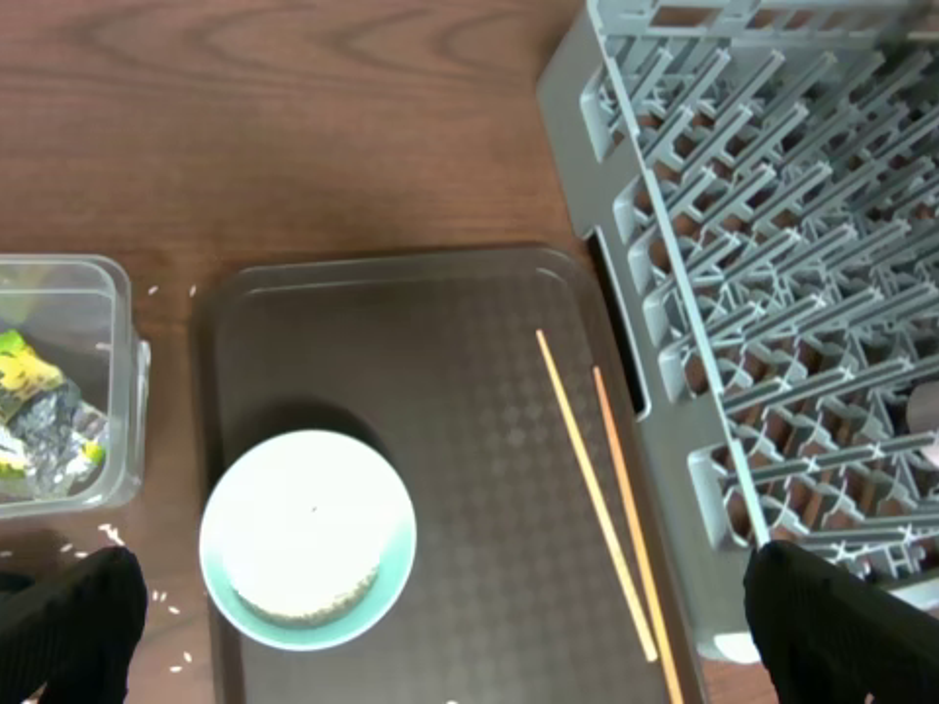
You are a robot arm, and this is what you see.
Would a small move of the gripper to the camera's left take it farther from the light-blue cup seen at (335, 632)?
Answer: no
Which way should the gripper move sideways to bump into the light-blue cup, left or right, from the camera's view?
Answer: left
